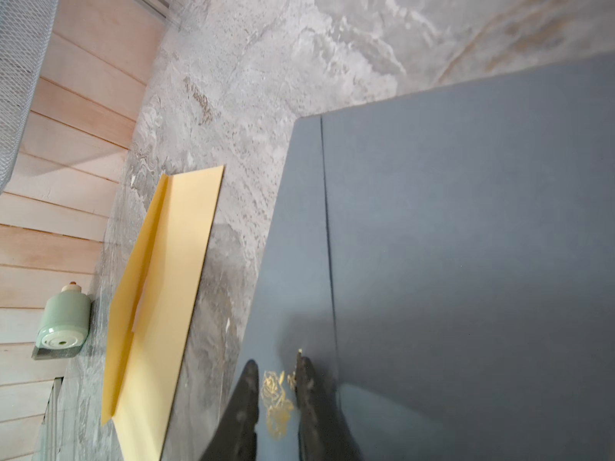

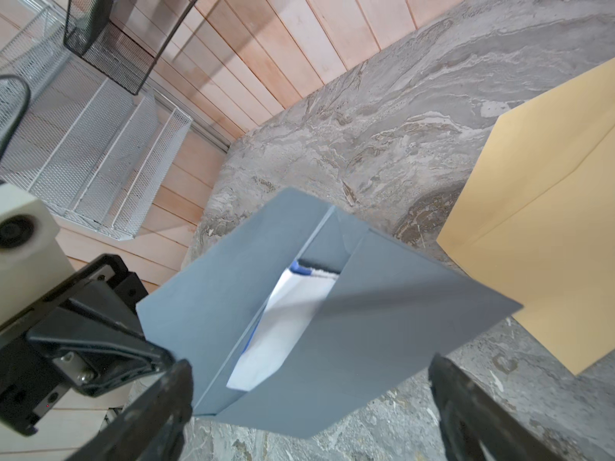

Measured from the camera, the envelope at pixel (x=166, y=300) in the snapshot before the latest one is 19.4cm away.
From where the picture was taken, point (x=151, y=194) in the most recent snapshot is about 65.9cm away.
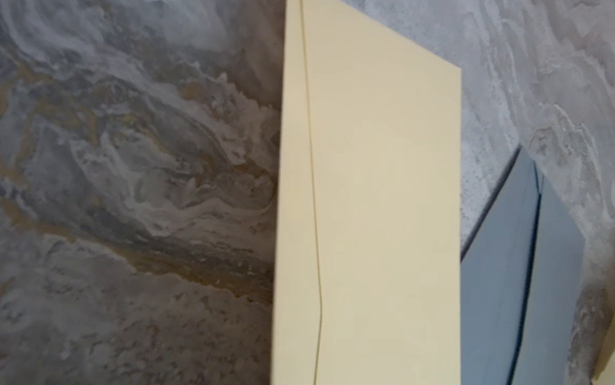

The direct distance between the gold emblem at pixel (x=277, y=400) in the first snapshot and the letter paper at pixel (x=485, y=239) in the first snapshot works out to 9.2cm.
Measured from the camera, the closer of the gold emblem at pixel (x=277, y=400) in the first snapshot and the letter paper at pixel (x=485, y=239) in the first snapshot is the letter paper.
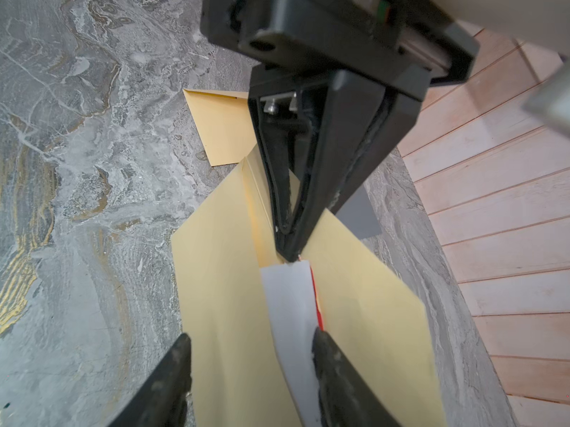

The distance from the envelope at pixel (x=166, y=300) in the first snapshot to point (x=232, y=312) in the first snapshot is 9.1cm.
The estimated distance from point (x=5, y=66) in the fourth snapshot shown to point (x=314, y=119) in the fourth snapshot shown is 30.5cm.
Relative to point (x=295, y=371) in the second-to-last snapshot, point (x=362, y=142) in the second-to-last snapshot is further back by 2.5cm.
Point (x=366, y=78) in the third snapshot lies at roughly 14.4cm from the camera.
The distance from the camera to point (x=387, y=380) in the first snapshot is 7.9cm.
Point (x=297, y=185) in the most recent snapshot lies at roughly 12.8cm from the camera.
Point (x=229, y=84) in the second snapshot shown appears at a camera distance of 67.5cm.
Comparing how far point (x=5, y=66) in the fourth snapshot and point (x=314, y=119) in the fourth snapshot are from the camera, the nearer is point (x=314, y=119) in the fourth snapshot.
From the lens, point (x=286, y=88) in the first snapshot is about 14.5cm away.
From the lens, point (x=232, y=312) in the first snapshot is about 13.8cm away.
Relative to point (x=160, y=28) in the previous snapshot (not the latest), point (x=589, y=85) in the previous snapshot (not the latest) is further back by 22.1cm.
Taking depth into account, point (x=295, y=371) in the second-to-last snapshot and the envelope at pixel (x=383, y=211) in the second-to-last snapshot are 6.7cm apart.
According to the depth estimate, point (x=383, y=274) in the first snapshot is 8.7cm from the camera.
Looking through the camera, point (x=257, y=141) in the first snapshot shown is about 15.5cm away.
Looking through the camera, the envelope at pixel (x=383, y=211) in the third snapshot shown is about 14.6cm away.
